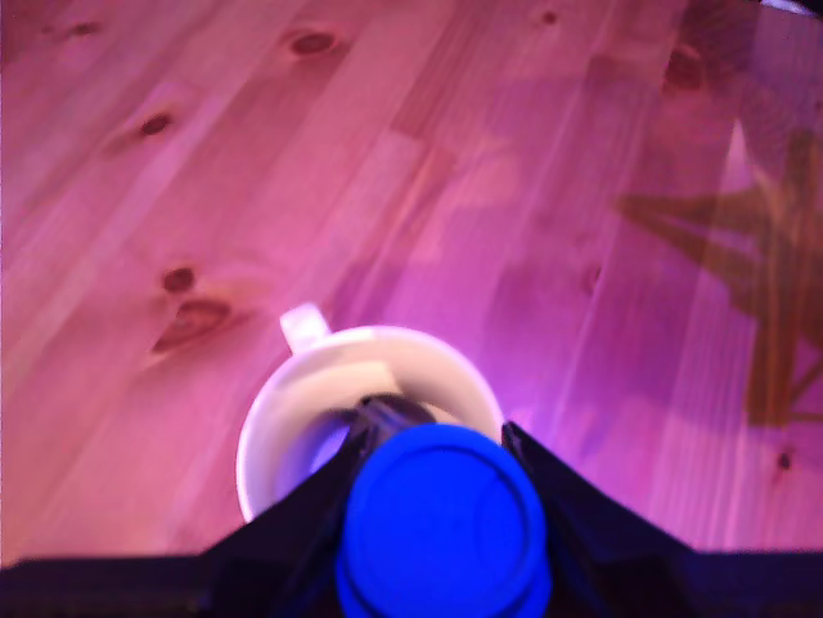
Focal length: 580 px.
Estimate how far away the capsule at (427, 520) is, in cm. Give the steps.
Real size: about 2.9 cm
Edges: (343, 520), (544, 520)
Size in the image = 544 - 343 = 201 px
Depth = focal length * real size / size in the image = 580 * 2.9 / 201 = 8.4 cm
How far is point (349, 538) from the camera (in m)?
0.083
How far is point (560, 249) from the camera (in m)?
0.303
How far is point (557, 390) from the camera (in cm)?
26.9
